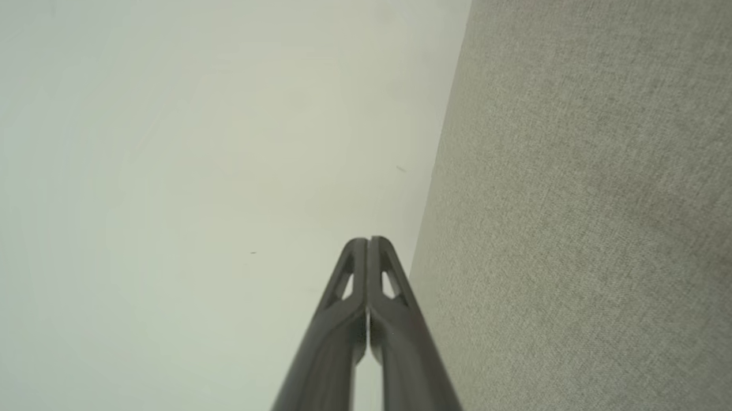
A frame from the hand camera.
The point at (x=406, y=244) is how far from the camera? (in centimetres) Reply in plain English.

It's roughly 67.9 cm from the lens.

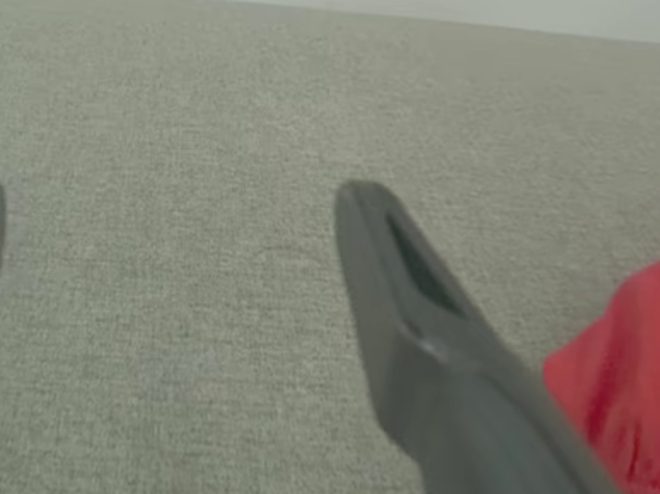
The point at (x=498, y=53) is how far from the camera? (in centimetres) Reply in plain English.

It's roughly 44.5 cm from the lens.

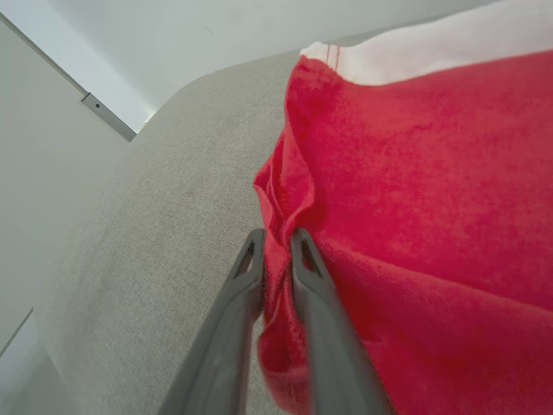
The point at (x=113, y=98) is how far from the camera? (in centimetres) Reply in plain English.

It's roughly 100.3 cm from the lens.

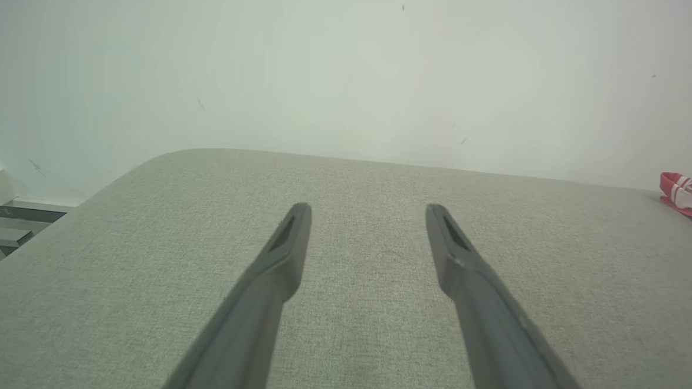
The point at (x=422, y=140) is how far from the camera? (in centimetres) Reply in plain English.

It's roughly 64.9 cm from the lens.

